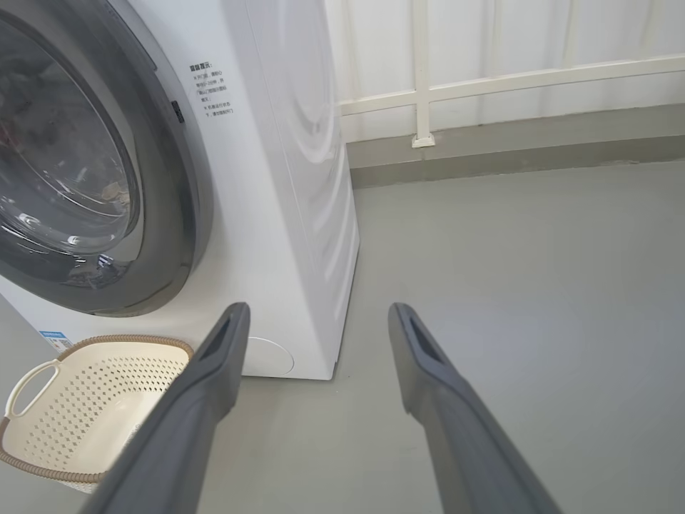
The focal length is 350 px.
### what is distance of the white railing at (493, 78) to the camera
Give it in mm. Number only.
978

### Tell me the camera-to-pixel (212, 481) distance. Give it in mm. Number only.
457

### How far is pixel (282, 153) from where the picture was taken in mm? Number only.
371

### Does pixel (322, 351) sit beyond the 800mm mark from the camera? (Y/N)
N

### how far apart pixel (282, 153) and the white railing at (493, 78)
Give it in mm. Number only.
858

